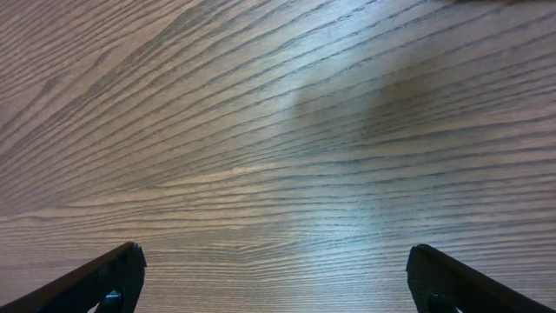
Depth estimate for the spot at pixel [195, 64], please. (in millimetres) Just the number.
206
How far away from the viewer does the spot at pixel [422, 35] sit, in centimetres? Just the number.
15.8
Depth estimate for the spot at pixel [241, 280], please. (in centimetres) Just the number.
27.2
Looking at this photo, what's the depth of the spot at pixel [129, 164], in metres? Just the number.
0.262
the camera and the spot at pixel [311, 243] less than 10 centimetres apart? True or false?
False
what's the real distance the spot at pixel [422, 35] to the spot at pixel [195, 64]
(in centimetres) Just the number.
15.0
